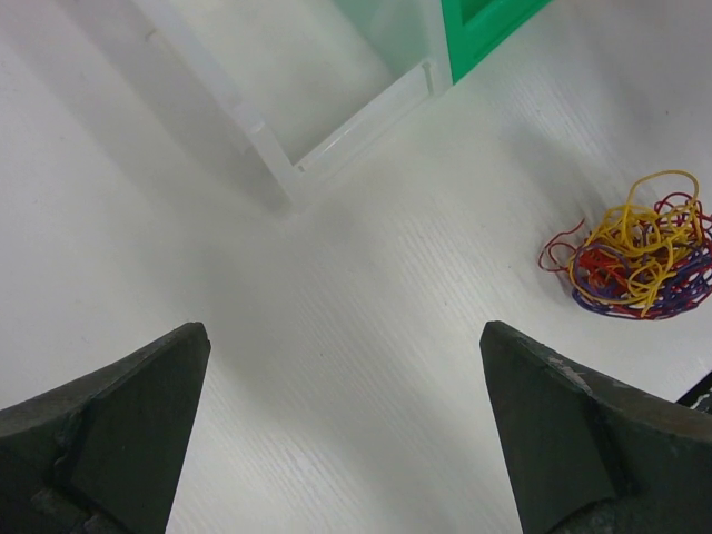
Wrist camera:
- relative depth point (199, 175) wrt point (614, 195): -48 millimetres
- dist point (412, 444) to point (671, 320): 206 millimetres
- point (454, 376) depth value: 314 millimetres
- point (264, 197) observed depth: 295 millimetres
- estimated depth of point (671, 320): 342 millimetres
